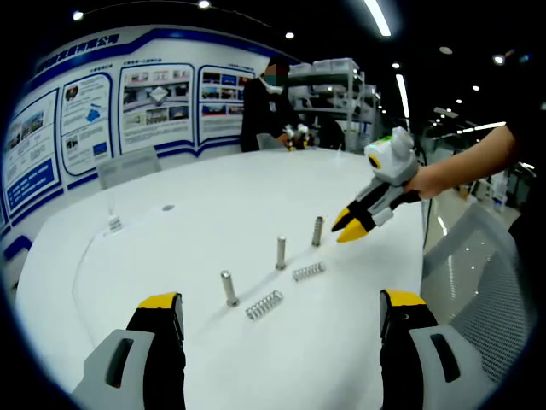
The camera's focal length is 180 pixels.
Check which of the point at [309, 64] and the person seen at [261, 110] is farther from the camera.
point at [309, 64]
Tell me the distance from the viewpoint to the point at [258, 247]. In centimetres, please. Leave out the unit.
32.4
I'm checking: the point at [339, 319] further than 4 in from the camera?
Yes.
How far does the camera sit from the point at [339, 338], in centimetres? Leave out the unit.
16.3
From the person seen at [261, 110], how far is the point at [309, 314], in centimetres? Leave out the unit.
153.5
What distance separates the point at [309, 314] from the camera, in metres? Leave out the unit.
0.199
